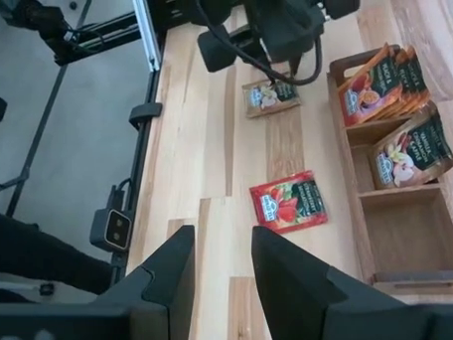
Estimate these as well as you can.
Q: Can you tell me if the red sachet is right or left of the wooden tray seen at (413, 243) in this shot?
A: Left
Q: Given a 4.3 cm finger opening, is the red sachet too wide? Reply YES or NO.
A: YES
